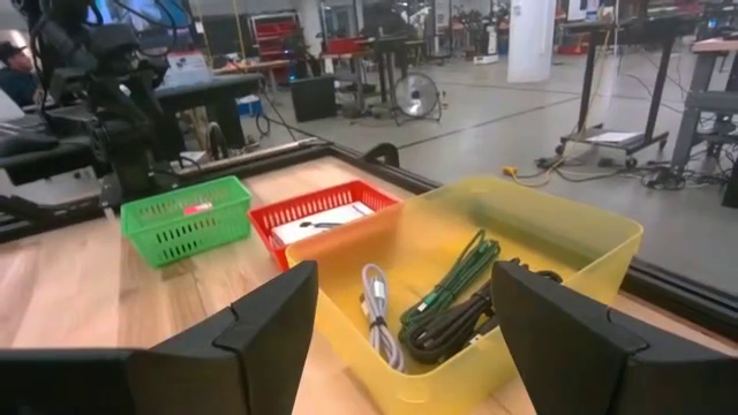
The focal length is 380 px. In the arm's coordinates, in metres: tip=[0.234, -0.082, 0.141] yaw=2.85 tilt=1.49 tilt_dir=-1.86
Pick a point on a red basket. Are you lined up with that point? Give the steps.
Red basket: pixel (321, 201)
Where the gripper would land if lowered straight down: below the picture
Gap right in the picture ~ -0.082 m
Gap up in the picture ~ 0.345 m
Picture right, in the arm's axes = (cos(yaw), sin(yaw)) = (cos(2.85), sin(2.85)) = (-0.958, 0.287)
Picture up, in the arm's axes = (-sin(yaw), cos(yaw)) = (-0.287, -0.958)
Move = gap right * picture right + gap up * picture up = -0.082 * (-0.958, 0.287) + 0.345 * (-0.287, -0.958) = (-0.020, -0.354) m
New position = tip + move = (0.234, -0.082) + (-0.020, -0.354) = (0.214, -0.436) m
Distance to move = sqrt((-0.020)**2 + (-0.354)**2) = 0.355 m
Lined up (within 0.02 m)? 0.355 >= 0.02, so no
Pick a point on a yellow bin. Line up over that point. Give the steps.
Yellow bin: pixel (570, 238)
Where the gripper would land if lowered straight down: below the picture
Gap right in the picture ~ 0.178 m
Gap up in the picture ~ 0.229 m
Picture right, in the arm's axes = (cos(yaw), sin(yaw)) = (cos(2.85), sin(2.85)) = (-0.958, 0.287)
Picture up, in the arm's axes = (-sin(yaw), cos(yaw)) = (-0.287, -0.958)
Move = gap right * picture right + gap up * picture up = 0.178 * (-0.958, 0.287) + 0.229 * (-0.287, -0.958) = (-0.236, -0.168) m
New position = tip + move = (0.234, -0.082) + (-0.236, -0.168) = (-0.002, -0.250) m
Distance to move = sqrt((-0.236)**2 + (-0.168)**2) = 0.290 m
Lined up to begin with (within 0.02 m)? 0.290 >= 0.02, so no
